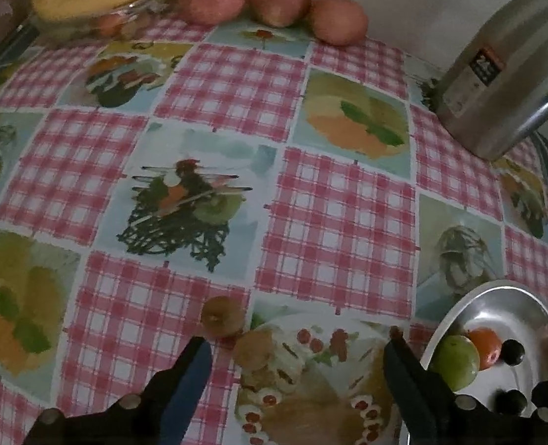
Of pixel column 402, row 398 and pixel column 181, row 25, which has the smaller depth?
Pixel column 402, row 398.

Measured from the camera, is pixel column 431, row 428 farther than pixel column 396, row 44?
No.

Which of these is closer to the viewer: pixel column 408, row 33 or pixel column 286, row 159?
Pixel column 286, row 159.

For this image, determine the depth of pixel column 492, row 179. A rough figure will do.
28 centimetres.

